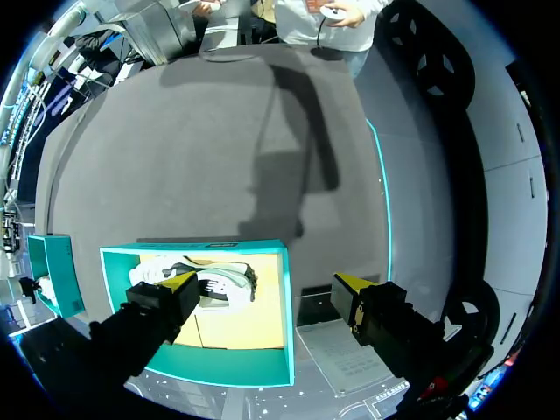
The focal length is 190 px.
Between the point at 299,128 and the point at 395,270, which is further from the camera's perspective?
the point at 395,270

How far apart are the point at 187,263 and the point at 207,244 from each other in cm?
6.6

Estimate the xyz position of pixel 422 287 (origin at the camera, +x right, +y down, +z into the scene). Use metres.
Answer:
(1.393, 0.734, 1.209)

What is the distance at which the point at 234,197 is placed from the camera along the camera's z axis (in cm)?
40.1

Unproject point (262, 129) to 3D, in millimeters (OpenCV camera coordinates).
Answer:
(-27, -193, 415)

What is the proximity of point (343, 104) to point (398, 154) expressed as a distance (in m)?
1.238

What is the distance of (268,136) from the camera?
415 mm

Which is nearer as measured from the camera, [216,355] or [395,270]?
[216,355]

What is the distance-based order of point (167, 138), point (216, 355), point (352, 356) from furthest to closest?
point (167, 138) → point (216, 355) → point (352, 356)

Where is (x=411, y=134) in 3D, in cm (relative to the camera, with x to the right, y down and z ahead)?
(132.9, -72.8, 131.5)

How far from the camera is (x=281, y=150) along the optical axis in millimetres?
414

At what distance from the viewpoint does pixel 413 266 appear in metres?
1.224

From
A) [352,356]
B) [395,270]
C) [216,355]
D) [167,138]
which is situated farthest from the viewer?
[395,270]

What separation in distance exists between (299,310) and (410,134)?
183.1 centimetres

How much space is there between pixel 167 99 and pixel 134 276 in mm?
486

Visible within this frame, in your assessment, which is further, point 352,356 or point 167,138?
point 167,138

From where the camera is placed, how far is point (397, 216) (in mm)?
1244

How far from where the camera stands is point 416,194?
1264 mm

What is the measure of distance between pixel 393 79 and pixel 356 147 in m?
1.995

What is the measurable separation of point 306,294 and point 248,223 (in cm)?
21.2

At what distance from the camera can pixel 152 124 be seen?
40.2cm

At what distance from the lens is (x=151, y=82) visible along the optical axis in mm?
411

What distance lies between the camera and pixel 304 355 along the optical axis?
1.244 ft
